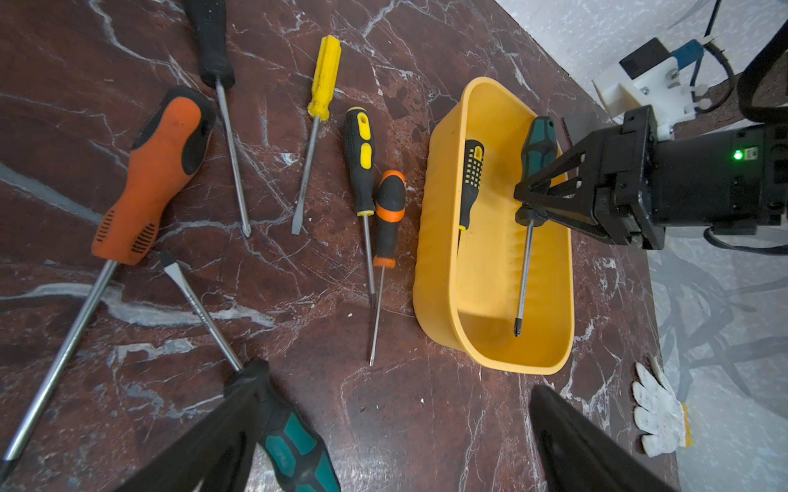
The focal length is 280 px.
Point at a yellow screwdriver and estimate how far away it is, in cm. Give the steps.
Pixel: (324, 76)
Edge pixels: (295, 234), (332, 36)
Size in pixels = sqrt((332 - 295)^2 + (234 - 36)^2) = 201 px
Real size: about 15.9 cm
Depth = focal length * real size / size in pixels = 280 * 15.9 / 201 = 22.1 cm
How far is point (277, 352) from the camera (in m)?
0.187
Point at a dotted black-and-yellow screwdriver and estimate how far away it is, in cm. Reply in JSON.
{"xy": [470, 179], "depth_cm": 28.0}
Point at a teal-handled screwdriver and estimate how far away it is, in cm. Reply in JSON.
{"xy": [538, 145], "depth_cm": 27.2}
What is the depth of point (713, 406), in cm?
51.9
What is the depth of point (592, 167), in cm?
20.4
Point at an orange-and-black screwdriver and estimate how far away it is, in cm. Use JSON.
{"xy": [388, 212], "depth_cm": 23.0}
